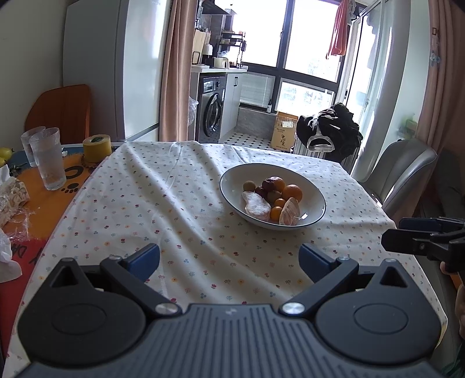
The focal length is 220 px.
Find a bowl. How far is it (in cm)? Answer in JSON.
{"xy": [312, 205], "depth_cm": 40.7}
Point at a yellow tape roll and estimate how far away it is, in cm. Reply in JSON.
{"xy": [97, 146], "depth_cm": 46.4}
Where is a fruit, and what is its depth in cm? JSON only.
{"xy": [291, 190], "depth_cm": 40.1}
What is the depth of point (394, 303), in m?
0.050
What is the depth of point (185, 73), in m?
1.189
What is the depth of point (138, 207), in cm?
36.2
